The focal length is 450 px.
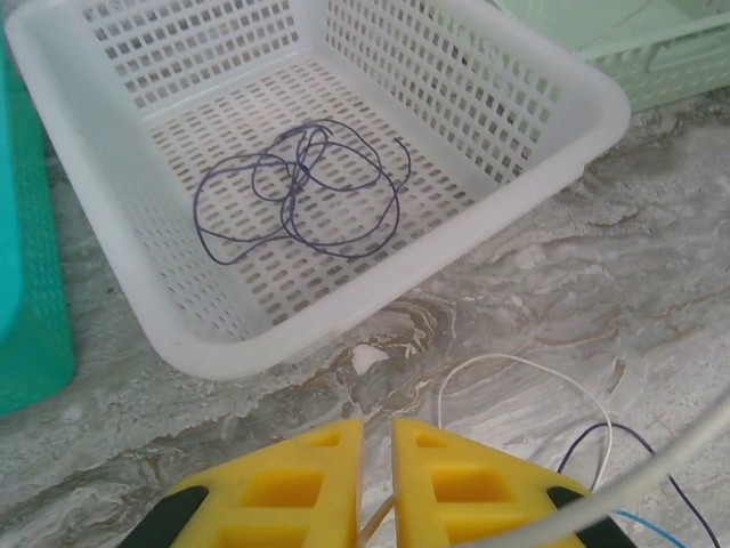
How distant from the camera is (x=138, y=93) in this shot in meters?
0.379

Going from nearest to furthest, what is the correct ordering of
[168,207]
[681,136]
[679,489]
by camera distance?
[679,489]
[168,207]
[681,136]

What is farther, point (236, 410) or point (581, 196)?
point (581, 196)

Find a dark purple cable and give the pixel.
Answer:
[302,188]

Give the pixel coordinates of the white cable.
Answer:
[526, 362]

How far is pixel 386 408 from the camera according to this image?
259 millimetres

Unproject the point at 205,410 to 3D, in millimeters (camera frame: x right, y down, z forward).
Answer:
(-97, 80, 263)

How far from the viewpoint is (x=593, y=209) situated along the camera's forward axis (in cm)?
32.8

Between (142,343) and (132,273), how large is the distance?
4.68 inches

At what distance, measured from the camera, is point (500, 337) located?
27.9 cm

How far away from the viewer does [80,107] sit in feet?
0.930

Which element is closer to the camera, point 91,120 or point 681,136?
point 91,120

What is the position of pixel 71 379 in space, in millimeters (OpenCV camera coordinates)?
(-187, 65, 276)

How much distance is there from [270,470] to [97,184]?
0.673 feet

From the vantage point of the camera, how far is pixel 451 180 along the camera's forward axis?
34.0 centimetres

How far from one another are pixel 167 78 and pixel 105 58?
0.156ft

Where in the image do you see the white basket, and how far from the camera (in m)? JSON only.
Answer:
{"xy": [323, 311], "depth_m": 0.175}

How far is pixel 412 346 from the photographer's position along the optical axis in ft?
0.913

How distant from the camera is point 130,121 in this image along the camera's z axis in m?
0.376

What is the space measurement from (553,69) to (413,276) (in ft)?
0.543
